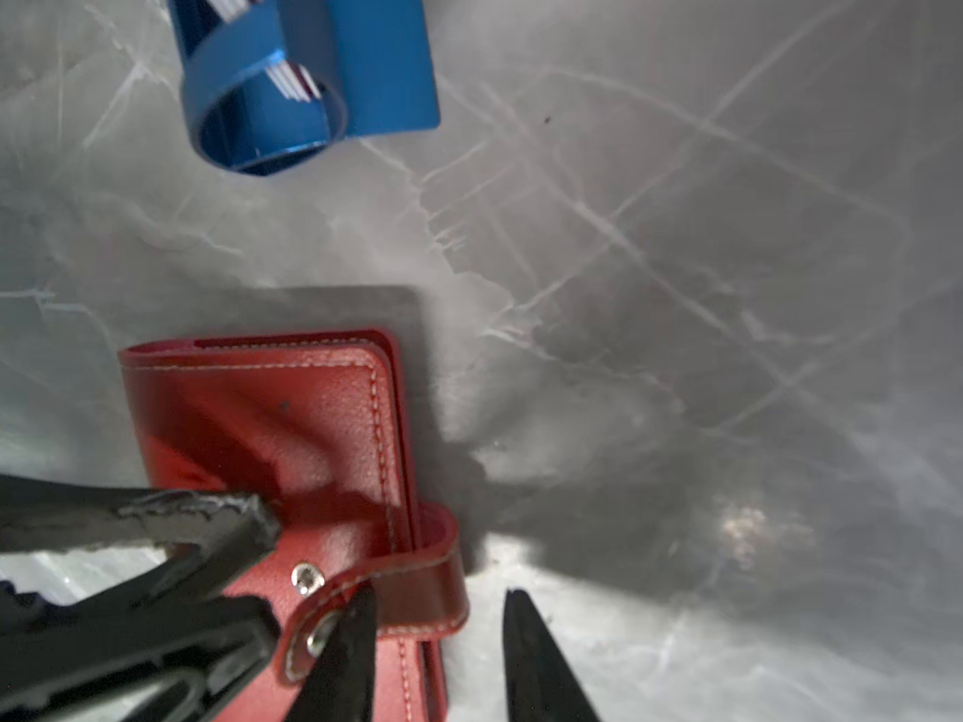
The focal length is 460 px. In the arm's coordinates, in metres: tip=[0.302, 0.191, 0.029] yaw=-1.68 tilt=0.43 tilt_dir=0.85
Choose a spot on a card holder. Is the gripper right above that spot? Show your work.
Card holder: pixel (318, 417)
Spot straight below the gripper: (426, 613)
Error right in the picture ≈ -0.027 m
Error up in the picture ≈ 0.036 m
Picture right, in the arm's axes = (cos(yaw), sin(yaw)) = (cos(-1.68), sin(-1.68)) = (-0.109, -0.994)
Picture up, in the arm's axes = (-sin(yaw), cos(yaw)) = (0.994, -0.109)
Move = error right × picture right + error up × picture up = -0.027 × (-0.109, -0.994) + 0.036 × (0.994, -0.109) = (0.039, 0.023) m
New position = tip + move = (0.302, 0.191) + (0.039, 0.023) = (0.341, 0.214) m
Length of the move = √(0.039² + 0.023²) = 0.045 m
Lined up (within 0.02 m)? 0.045 ≥ 0.02, so no
